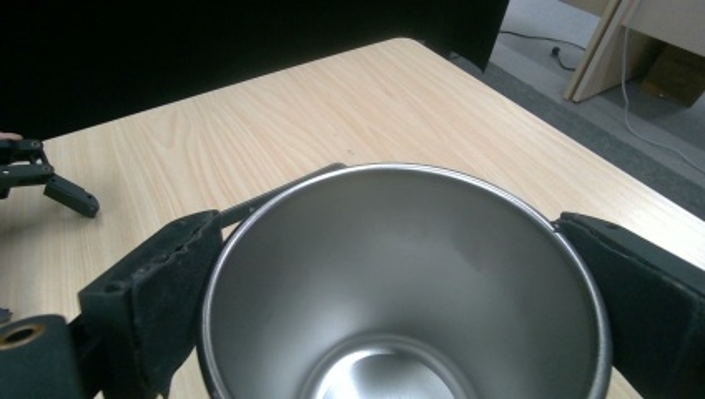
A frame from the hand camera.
steel cup (x, y): (399, 275)
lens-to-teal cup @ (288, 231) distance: teal cup not visible
